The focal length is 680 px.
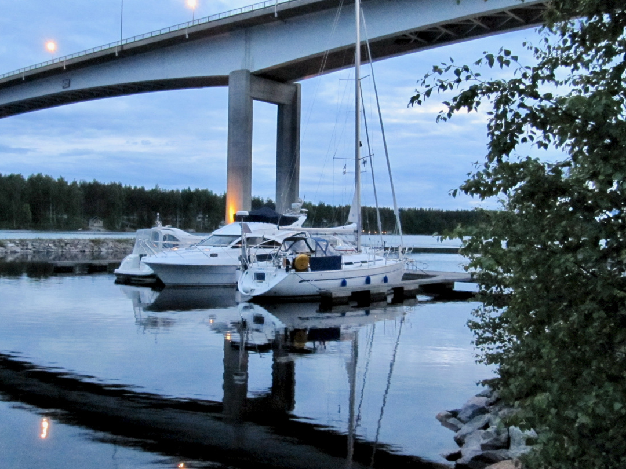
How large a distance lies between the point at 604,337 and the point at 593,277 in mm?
338

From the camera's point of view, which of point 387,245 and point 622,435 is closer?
point 622,435

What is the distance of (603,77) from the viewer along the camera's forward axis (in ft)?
13.8

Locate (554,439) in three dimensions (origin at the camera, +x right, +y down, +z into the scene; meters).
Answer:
(1.34, 1.14, 3.88)

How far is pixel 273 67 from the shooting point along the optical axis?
35.9 m

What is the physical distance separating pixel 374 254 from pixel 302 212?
8.60 metres

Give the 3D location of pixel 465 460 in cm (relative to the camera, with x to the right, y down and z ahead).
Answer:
(162, 242, 741)

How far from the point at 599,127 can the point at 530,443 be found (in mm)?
1931

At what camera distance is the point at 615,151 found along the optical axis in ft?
12.0

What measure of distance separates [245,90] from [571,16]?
109 ft

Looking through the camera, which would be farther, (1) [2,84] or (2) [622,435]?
(1) [2,84]

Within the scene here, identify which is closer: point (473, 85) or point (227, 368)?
point (473, 85)

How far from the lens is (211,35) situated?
38218 millimetres

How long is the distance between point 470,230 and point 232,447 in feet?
14.2

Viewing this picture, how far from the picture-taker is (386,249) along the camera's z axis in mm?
29995

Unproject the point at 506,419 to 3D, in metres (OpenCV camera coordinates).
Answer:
(1.27, 1.22, 4.57)

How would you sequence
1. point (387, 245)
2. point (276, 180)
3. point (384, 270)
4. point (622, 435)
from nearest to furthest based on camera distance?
1. point (622, 435)
2. point (384, 270)
3. point (387, 245)
4. point (276, 180)

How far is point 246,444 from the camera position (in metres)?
7.71

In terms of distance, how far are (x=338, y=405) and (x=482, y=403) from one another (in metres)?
1.94

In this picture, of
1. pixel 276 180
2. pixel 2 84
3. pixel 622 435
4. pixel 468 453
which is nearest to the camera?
pixel 622 435

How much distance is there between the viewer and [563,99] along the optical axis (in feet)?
12.8

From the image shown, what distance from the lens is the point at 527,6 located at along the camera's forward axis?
25344mm

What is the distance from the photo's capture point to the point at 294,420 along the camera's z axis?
8766 mm
